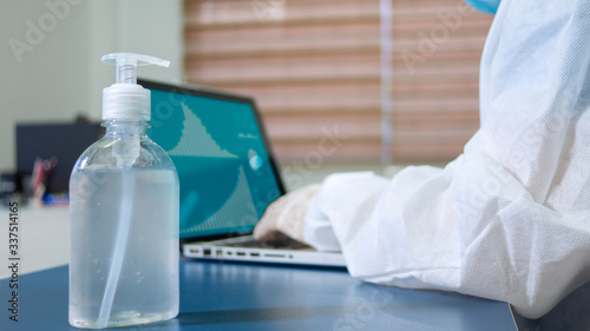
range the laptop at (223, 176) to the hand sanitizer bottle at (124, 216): 38.7 cm.
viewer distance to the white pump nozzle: 59.2 cm.
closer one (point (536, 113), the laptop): Point (536, 113).
